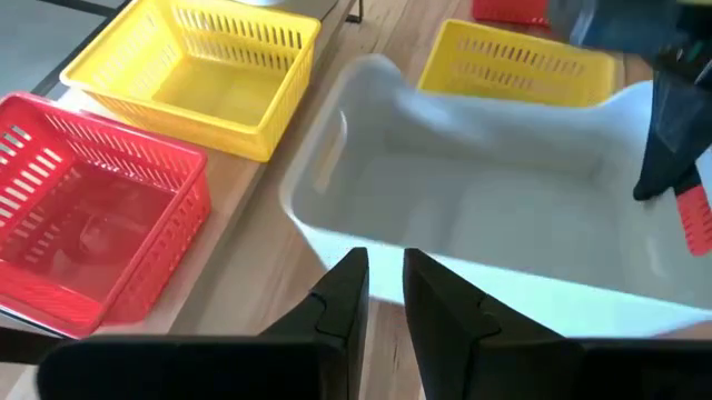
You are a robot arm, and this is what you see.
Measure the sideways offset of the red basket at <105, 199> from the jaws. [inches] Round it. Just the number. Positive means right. -9
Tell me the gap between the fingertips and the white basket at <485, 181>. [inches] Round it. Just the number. 9
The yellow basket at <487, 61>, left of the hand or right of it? right
